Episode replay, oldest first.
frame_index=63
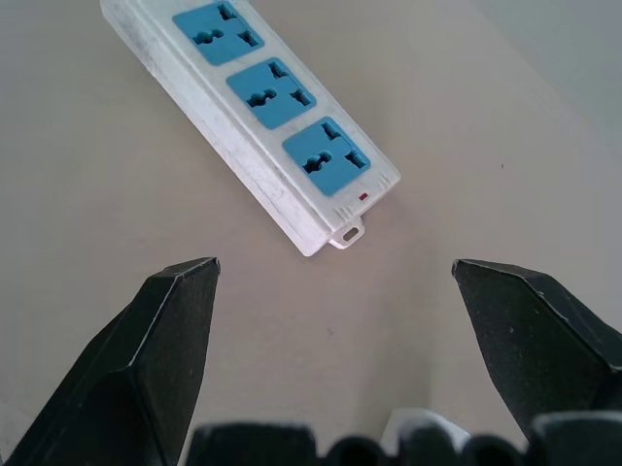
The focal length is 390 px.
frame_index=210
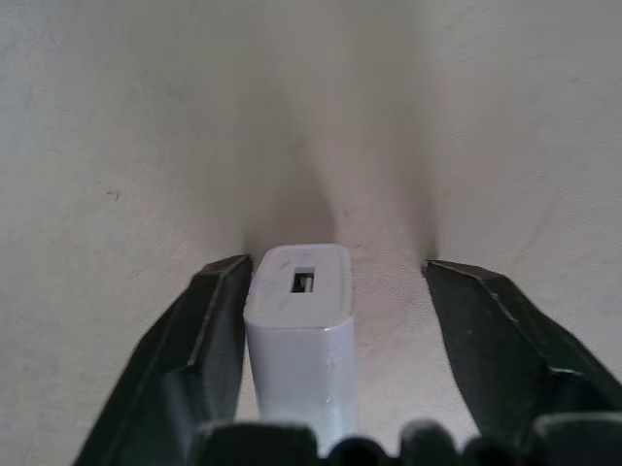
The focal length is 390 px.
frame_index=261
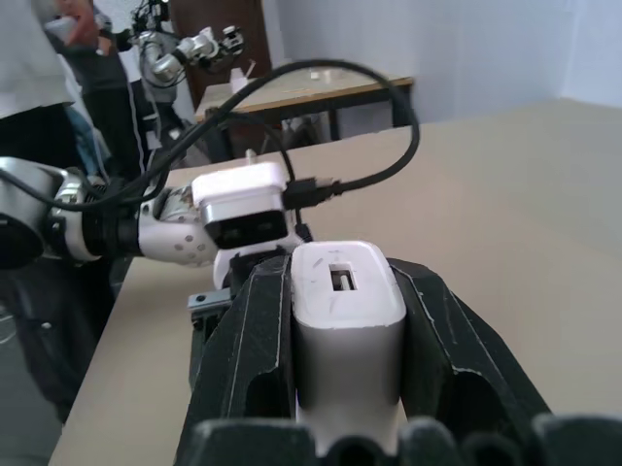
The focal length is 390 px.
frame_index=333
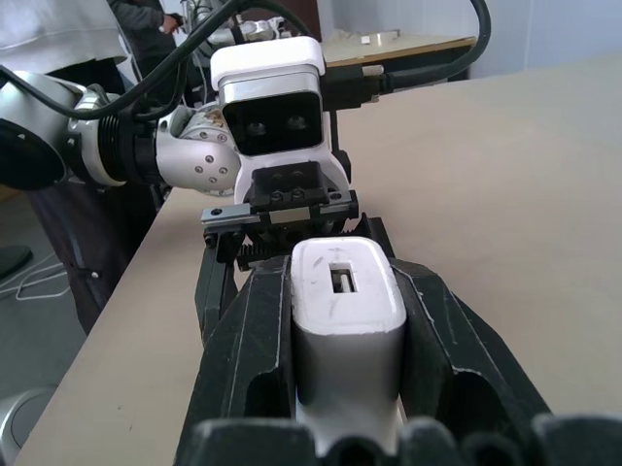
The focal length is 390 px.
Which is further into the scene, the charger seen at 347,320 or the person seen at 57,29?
person

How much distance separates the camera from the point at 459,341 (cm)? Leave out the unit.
6.2

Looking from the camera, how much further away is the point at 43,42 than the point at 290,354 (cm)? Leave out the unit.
71.7

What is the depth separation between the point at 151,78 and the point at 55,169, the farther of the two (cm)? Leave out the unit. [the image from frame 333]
8.0

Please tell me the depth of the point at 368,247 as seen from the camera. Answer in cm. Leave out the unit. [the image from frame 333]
9.1

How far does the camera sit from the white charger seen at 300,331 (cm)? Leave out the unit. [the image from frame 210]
7.5

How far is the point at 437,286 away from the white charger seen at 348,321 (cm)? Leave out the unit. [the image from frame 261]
2.0

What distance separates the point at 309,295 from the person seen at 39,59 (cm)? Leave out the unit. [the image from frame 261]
109.7

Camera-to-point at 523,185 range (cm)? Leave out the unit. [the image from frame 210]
9.7

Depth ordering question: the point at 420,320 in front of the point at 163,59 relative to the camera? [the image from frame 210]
no

